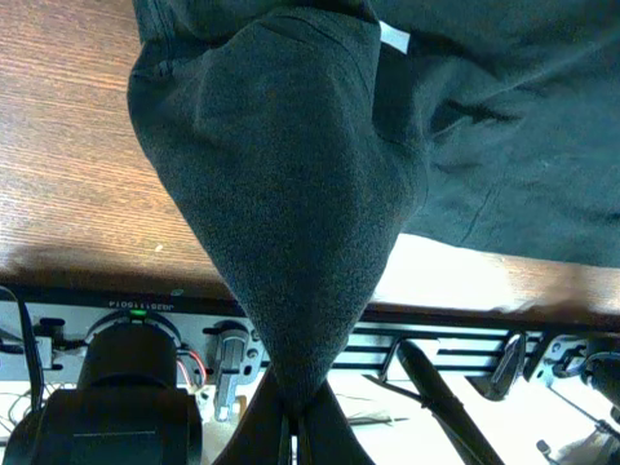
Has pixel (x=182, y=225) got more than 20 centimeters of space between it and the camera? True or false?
True
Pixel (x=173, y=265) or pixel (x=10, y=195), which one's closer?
pixel (x=10, y=195)
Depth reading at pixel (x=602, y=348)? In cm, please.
45.0
